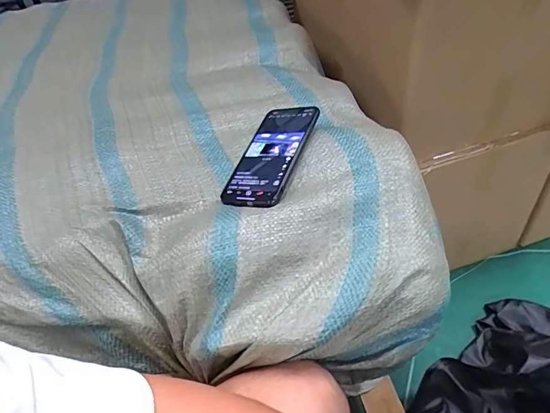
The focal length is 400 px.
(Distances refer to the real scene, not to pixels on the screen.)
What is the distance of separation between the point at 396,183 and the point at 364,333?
160 millimetres

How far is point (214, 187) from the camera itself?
0.478 meters

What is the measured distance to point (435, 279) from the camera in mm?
395

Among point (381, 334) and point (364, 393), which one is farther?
point (364, 393)

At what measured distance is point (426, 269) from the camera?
39.0cm

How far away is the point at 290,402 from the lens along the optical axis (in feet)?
1.220

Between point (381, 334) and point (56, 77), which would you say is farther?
point (56, 77)

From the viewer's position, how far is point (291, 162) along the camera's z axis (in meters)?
0.452

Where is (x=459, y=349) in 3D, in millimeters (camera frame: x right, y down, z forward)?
(422, 326, 921)

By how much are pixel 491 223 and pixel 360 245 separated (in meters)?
0.755

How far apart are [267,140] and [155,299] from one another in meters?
0.222

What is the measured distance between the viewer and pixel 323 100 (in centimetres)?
55.8

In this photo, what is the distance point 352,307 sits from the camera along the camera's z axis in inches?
14.71

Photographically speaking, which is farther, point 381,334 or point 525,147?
point 525,147

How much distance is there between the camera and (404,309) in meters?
0.396

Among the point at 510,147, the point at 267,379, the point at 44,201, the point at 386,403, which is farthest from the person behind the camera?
the point at 510,147

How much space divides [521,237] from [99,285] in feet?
3.526

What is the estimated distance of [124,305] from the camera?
437 mm

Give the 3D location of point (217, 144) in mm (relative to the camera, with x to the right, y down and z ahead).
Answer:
(-75, -81, 524)

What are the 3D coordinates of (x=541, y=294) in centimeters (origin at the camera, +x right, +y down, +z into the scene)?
(66.3, 21.9, 100.2)

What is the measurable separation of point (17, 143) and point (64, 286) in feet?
0.832

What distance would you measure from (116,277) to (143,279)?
0.035 m

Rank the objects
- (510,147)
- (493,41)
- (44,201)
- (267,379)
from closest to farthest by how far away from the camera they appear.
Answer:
(267,379), (44,201), (493,41), (510,147)
